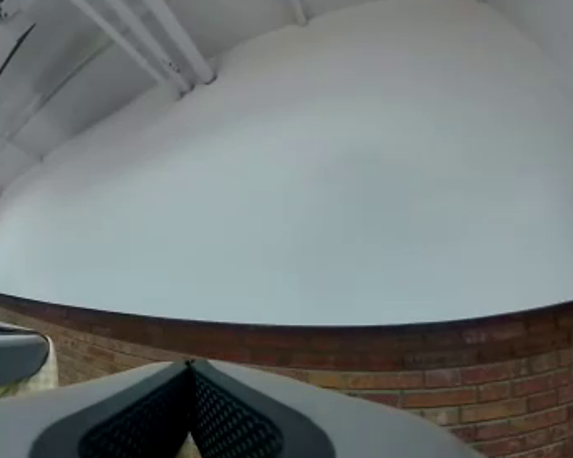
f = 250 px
Operator: I need the actual distance from the point at [387, 82] to the point at [166, 183], not the on-screen one.
Robot: 1.098 m
Operator: The point at [98, 350] closer than the point at [40, 168]?
Robot: Yes
Operator: Camera distance of the point at [387, 82]?
Robot: 1.019 m
Operator: Would you say the point at [357, 360] sits under 0.5 m away from the camera?
Robot: No
